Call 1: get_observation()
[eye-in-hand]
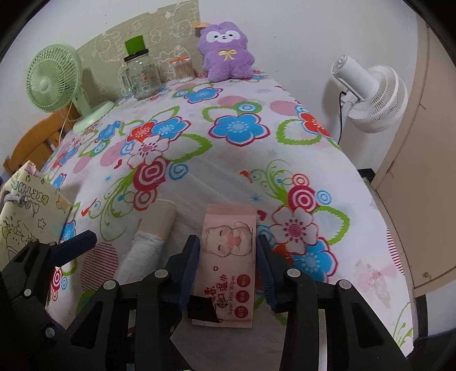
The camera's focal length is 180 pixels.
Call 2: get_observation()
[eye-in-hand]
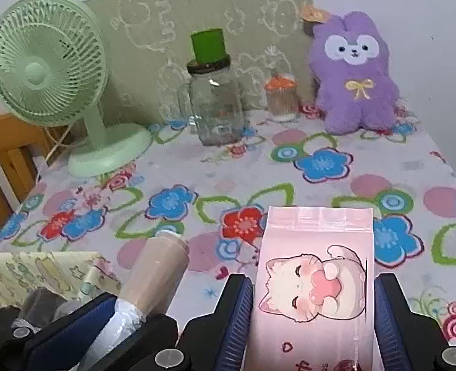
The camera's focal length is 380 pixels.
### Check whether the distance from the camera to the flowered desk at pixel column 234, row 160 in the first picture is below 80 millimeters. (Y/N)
N

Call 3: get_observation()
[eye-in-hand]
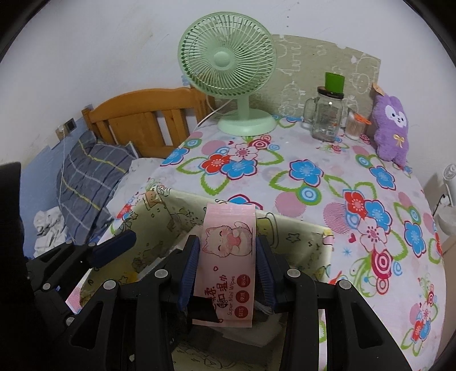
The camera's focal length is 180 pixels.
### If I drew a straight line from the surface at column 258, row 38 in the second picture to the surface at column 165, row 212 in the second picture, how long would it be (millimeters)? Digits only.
373

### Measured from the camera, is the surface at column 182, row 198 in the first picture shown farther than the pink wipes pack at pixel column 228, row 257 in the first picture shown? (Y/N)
Y

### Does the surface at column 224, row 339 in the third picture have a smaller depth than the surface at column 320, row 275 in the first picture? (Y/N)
N

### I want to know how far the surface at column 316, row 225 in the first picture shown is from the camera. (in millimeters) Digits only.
130

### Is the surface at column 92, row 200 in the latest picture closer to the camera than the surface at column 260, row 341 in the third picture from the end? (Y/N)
N

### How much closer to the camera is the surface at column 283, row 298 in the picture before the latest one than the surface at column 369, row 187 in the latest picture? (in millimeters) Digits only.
164

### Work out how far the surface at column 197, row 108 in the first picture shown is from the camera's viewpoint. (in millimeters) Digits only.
283

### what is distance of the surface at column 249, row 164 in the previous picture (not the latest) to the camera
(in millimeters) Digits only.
570

